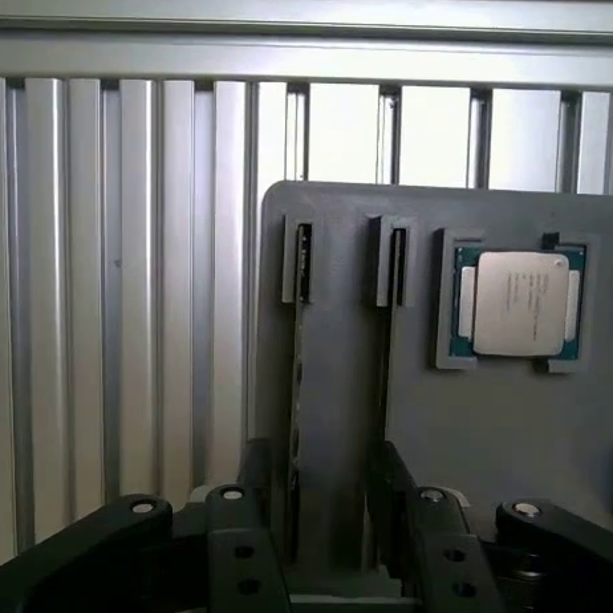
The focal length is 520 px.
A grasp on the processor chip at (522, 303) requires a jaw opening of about 0.038 m.
